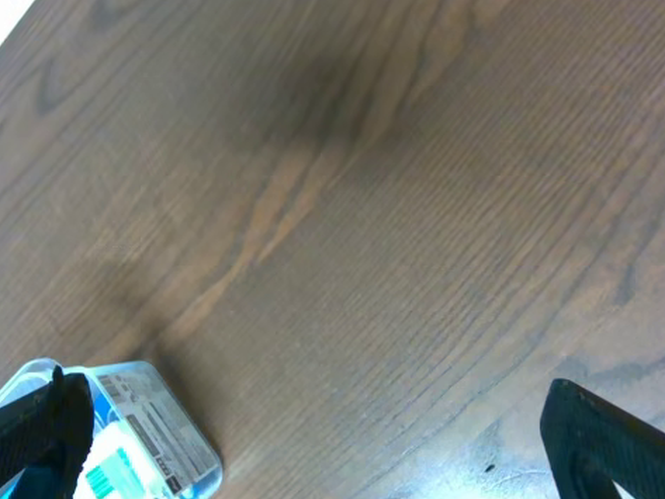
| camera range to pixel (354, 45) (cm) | 32.5 |
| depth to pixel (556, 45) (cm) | 28.7 |
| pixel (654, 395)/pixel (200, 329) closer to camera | pixel (654, 395) |
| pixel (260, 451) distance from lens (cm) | 31.8 |
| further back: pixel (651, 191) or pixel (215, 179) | pixel (215, 179) |
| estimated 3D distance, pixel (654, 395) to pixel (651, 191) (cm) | 11.4 |
